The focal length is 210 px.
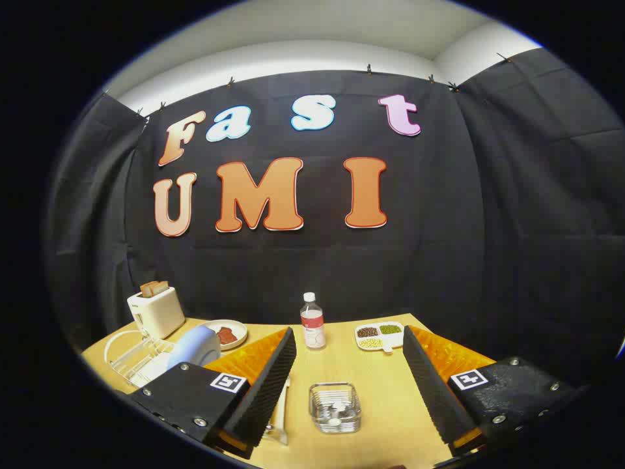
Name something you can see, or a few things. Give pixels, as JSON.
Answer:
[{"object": "white wire dish rack", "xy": [133, 361]}, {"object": "small wire basket", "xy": [334, 407]}, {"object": "light blue plate", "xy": [194, 347]}]

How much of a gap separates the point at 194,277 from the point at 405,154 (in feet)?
3.524

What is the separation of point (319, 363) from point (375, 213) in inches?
24.01

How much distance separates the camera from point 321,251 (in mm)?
782

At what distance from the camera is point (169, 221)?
2.691ft

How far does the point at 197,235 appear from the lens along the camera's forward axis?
0.817 meters

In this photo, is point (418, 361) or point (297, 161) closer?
point (418, 361)

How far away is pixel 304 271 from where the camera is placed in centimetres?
78.6

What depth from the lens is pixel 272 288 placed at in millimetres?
795

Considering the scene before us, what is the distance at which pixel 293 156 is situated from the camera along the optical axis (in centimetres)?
77.8

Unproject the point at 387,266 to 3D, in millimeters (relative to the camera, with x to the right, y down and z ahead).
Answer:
(285, 138, 769)

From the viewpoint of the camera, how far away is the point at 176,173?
808 mm

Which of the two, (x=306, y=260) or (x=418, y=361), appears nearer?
(x=418, y=361)

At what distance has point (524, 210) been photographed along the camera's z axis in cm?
52.3

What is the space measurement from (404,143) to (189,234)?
100.9 cm

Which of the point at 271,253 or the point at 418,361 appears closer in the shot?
the point at 418,361

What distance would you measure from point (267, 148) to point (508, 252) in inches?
43.09

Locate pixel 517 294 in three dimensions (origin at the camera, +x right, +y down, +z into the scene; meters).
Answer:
(0.788, 0.264, 0.504)
